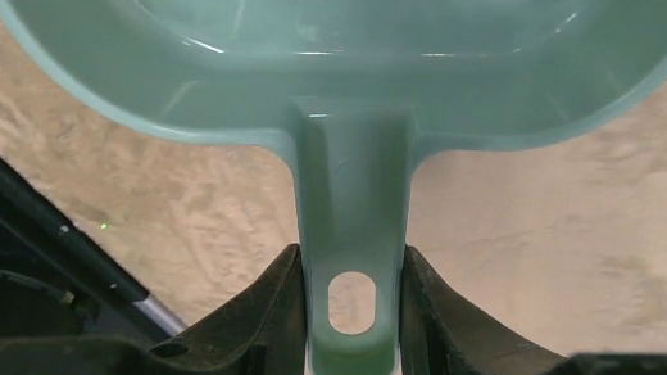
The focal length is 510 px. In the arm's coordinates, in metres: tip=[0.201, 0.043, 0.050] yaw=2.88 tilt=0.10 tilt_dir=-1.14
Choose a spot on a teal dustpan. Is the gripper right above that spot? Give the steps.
Teal dustpan: at (358, 27)
Where the gripper would land: (362, 159)
Error right in the picture ≈ -0.001 m
Error up in the picture ≈ 0.058 m
Picture right, in the arm's axes = (cos(yaw), sin(yaw)) = (cos(2.88), sin(2.88)) = (-0.966, 0.259)
Picture up, in the arm's axes = (-sin(yaw), cos(yaw)) = (-0.259, -0.966)
Move = error right · picture right + error up · picture up = -0.001 · (-0.966, 0.259) + 0.058 · (-0.259, -0.966) = (-0.014, -0.056) m
Goal = tip + move = (0.201, 0.043) + (-0.014, -0.056) = (0.187, -0.013) m
Length of the move = √((-0.014)² + (-0.056)²) = 0.058 m
Lined up (within 0.02 m)? 0.058 ≥ 0.02, so no
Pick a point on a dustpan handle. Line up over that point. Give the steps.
Dustpan handle: at (353, 165)
Where the gripper would land: (362, 159)
Error right in the picture ≈ 0.001 m
Error up in the picture ≈ 0.040 m
Picture right, in the arm's axes = (cos(yaw), sin(yaw)) = (cos(2.88), sin(2.88)) = (-0.966, 0.259)
Picture up, in the arm's axes = (-sin(yaw), cos(yaw)) = (-0.259, -0.966)
Move = error right · picture right + error up · picture up = 0.001 · (-0.966, 0.259) + 0.040 · (-0.259, -0.966) = (-0.011, -0.038) m
Goal = tip + move = (0.201, 0.043) + (-0.011, -0.038) = (0.190, 0.005) m
Length of the move = √((-0.011)² + (-0.038)²) = 0.040 m
Lined up before moving (within 0.02 m)? 0.040 ≥ 0.02, so no
